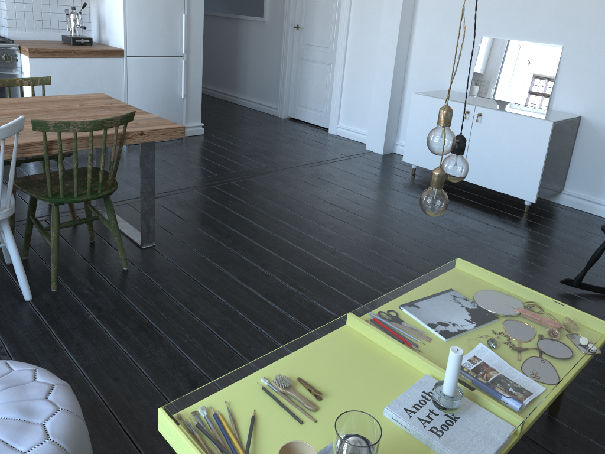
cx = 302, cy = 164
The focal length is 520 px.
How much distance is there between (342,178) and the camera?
14.5 feet

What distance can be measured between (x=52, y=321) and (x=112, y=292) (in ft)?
1.00

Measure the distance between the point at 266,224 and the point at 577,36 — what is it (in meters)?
2.78

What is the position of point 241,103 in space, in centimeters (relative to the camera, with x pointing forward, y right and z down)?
(714, -83, -84)

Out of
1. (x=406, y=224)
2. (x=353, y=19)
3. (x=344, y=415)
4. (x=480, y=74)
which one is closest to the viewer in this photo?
(x=344, y=415)

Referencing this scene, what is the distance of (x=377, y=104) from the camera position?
206 inches

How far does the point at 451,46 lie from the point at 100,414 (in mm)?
4115

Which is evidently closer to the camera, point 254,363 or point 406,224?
point 406,224

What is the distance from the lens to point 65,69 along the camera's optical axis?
4291 millimetres

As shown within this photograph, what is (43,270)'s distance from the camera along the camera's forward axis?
8.53 ft

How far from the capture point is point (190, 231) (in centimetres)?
317

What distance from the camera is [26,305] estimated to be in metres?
2.31

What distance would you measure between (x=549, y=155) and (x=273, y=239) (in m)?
7.35

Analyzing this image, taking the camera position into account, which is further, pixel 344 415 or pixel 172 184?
pixel 172 184

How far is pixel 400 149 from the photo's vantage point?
5315 mm

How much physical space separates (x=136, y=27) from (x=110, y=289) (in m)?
2.84

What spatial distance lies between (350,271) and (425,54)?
2.83 m

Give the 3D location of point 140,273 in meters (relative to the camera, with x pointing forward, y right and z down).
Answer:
(2.65, -0.83, 0.55)

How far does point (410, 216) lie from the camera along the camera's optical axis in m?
3.70

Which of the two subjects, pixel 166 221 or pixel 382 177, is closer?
pixel 166 221

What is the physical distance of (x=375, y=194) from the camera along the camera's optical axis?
4105mm

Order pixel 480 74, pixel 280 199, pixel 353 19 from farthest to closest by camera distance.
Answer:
pixel 353 19, pixel 480 74, pixel 280 199

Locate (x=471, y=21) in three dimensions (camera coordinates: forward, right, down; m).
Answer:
(4.58, 1.49, -1.26)
